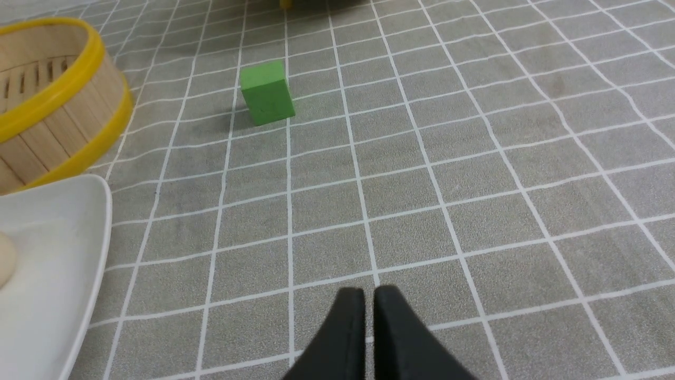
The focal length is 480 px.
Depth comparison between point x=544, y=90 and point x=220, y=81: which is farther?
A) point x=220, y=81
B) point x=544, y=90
A) point x=220, y=81
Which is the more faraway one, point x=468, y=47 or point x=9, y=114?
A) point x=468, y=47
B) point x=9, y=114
A) point x=468, y=47
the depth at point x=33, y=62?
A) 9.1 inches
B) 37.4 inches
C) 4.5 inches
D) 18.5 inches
D) 18.5 inches
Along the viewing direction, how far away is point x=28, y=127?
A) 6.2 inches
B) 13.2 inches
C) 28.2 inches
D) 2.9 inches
B) 13.2 inches
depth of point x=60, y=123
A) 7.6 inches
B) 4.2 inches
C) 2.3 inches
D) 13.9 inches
D) 13.9 inches
